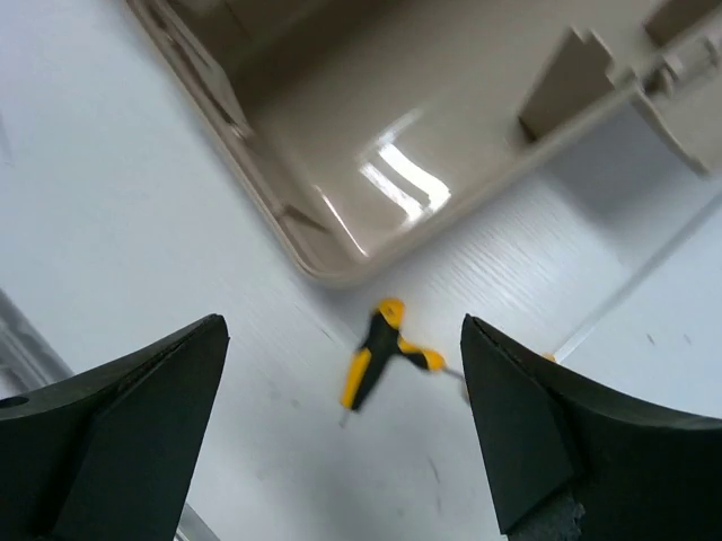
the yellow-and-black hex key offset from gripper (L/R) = Right by 0.021 meters
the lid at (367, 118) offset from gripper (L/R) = Right by 0.009 meters
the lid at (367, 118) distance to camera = 0.307 meters
